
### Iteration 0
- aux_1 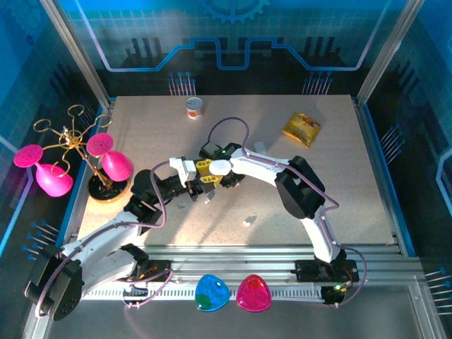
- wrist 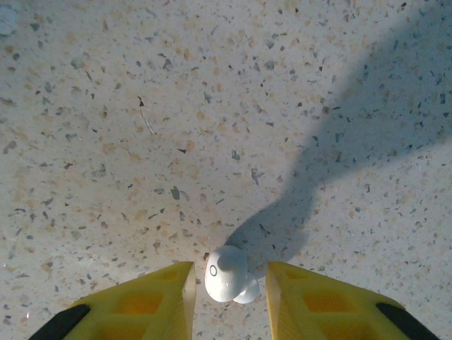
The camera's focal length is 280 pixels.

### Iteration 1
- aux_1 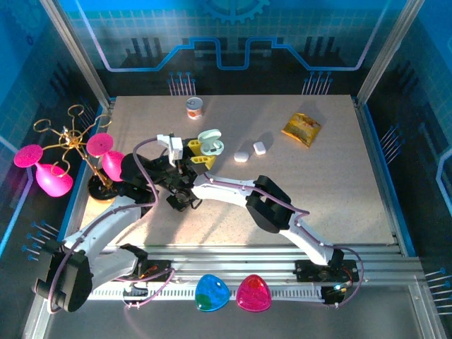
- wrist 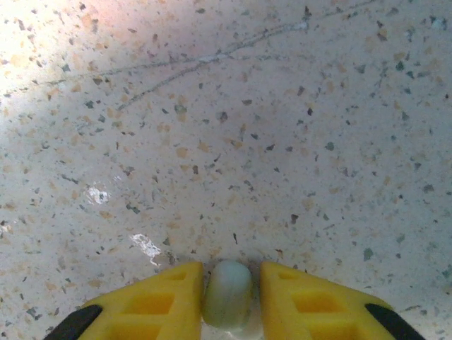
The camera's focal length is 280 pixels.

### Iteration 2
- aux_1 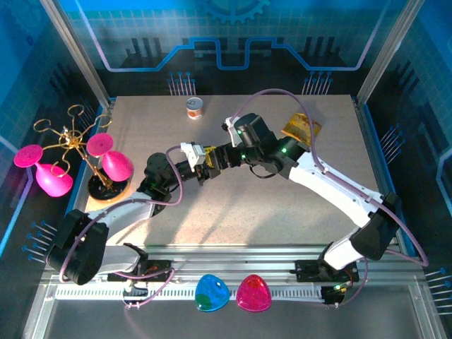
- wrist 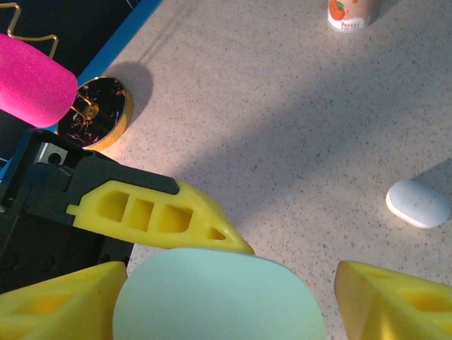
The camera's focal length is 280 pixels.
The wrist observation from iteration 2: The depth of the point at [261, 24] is 0.481 m.
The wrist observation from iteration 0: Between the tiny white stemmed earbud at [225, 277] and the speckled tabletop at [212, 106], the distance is 0.061 m.
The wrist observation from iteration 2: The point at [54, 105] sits 0.321 m from the camera.
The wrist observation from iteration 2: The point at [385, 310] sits 0.065 m from the camera.
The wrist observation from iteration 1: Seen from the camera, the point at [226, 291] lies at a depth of 0.082 m.
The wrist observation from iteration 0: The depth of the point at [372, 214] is 0.128 m.
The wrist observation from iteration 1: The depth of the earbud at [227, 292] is 0.082 m.
